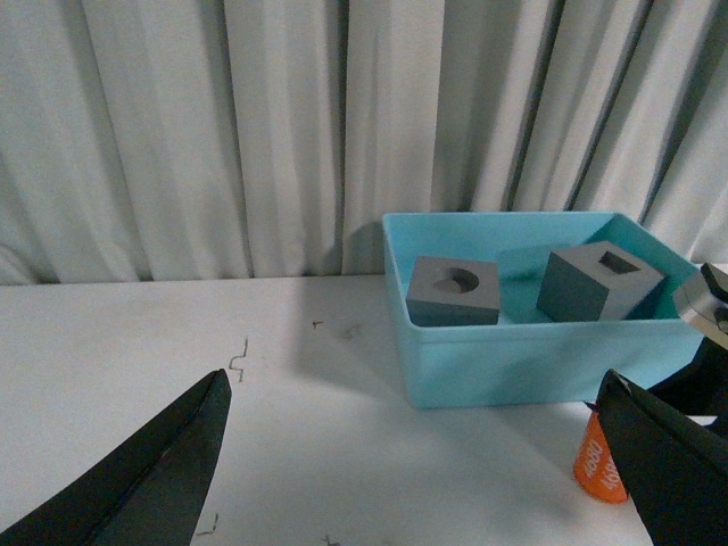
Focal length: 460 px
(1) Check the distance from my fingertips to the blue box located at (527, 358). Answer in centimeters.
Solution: 33.1 cm
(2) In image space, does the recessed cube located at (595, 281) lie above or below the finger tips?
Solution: above
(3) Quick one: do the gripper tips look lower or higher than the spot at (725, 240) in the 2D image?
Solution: lower
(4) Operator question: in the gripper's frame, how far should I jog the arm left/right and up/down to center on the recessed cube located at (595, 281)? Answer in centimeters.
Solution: right: 23.6 cm, then down: 17.0 cm
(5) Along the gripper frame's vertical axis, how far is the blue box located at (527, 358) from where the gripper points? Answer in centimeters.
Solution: down: 19.1 cm
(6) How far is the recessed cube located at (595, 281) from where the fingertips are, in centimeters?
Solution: 44.2 cm
